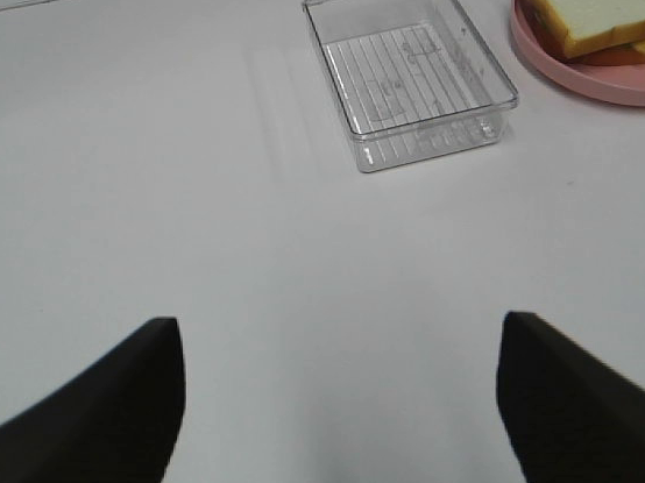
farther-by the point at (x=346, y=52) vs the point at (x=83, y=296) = 12.9 centimetres
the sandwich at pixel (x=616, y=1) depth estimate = 48.2 centimetres
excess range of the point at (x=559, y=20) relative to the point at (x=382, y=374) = 11.6 centimetres
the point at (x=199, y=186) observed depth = 46.8 centimetres
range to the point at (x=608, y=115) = 47.3 centimetres
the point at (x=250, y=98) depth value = 52.3 centimetres
